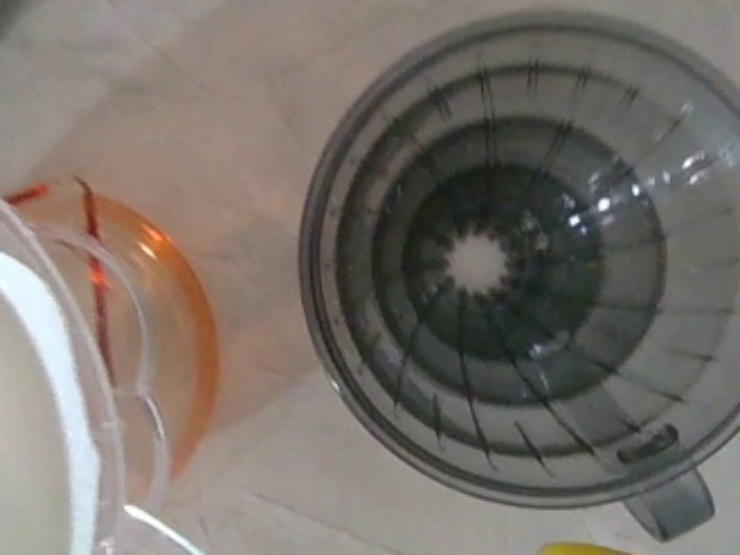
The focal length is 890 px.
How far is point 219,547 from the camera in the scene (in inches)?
10.70

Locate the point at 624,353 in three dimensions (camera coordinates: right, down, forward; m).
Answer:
(0.061, 0.019, 0.229)

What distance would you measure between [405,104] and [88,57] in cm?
12.2

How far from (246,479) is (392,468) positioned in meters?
0.045

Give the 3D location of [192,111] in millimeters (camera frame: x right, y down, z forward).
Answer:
(-55, -52, 271)

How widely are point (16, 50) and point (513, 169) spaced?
15.7 centimetres

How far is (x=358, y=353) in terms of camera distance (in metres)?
0.201

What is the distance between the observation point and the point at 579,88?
0.211m

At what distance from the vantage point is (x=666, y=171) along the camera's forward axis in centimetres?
21.7

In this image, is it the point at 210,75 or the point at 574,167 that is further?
the point at 210,75

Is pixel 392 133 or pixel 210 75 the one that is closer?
pixel 392 133

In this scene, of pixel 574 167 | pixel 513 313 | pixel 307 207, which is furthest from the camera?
pixel 513 313

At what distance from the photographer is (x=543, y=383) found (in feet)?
0.764

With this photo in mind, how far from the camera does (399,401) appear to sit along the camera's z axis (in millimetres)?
203

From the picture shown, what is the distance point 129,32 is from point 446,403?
15.2cm

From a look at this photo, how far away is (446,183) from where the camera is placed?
24.2cm

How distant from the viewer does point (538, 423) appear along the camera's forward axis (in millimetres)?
219

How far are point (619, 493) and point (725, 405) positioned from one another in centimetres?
2.9

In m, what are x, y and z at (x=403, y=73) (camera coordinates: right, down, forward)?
(0.007, -0.044, 0.193)

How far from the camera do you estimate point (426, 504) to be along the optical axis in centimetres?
27.7

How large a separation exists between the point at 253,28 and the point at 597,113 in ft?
0.367

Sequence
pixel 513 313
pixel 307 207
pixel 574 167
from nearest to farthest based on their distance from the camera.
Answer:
pixel 307 207, pixel 574 167, pixel 513 313

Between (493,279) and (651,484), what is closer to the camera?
(651,484)
